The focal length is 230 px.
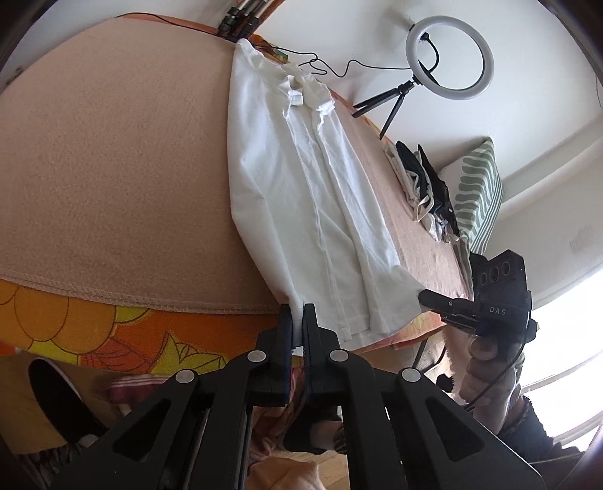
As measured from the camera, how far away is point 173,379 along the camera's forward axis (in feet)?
0.198

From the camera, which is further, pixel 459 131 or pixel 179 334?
pixel 459 131

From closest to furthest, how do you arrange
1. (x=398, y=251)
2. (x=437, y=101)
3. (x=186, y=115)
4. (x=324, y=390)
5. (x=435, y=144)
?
(x=324, y=390), (x=186, y=115), (x=398, y=251), (x=437, y=101), (x=435, y=144)

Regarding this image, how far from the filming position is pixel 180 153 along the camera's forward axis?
150 millimetres

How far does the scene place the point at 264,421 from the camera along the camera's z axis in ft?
1.306

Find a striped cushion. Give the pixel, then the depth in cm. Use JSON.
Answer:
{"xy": [479, 192], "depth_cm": 68.4}

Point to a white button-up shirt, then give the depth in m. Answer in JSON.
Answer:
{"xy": [302, 196], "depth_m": 0.210}

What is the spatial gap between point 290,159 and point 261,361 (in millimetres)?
201

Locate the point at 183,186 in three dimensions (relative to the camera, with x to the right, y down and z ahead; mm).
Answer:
(-78, -44, 142)

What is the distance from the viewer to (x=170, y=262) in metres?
0.119

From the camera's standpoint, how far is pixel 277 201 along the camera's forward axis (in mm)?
189

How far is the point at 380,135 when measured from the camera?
1.851 ft

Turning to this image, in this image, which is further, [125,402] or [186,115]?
[186,115]

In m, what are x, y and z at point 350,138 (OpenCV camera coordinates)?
(0.095, -0.198, 0.375)

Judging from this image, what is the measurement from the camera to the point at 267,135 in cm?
22.0

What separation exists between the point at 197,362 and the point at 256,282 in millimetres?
65

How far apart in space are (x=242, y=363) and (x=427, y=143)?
36.73 inches

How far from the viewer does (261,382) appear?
2.61 inches

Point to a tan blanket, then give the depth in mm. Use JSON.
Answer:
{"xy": [113, 170], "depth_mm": 111}

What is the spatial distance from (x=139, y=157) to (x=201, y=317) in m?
0.117

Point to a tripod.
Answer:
[449,57]
